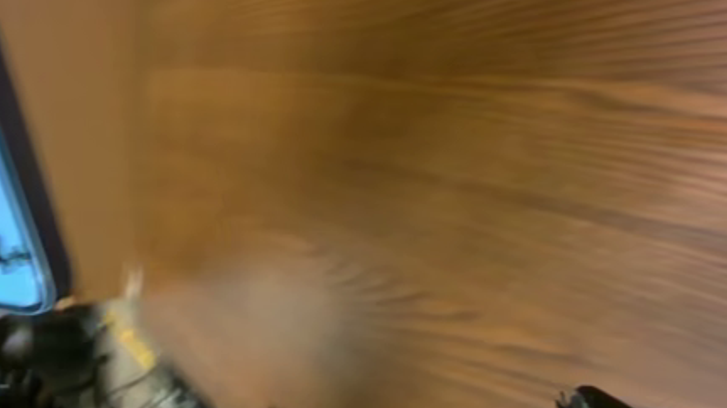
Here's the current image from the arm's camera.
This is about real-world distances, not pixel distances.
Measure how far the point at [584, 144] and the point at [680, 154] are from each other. The real-world distance between the point at [584, 144] and the point at [680, 154] is approximately 5.1 centimeters.
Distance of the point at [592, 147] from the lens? Seen from the camera, the point at [592, 147] lies at a depth of 33.3 centimeters.
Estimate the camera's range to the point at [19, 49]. The estimated depth of the point at [19, 49] from the camera is 69.8 centimeters.
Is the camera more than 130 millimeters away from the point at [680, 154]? yes
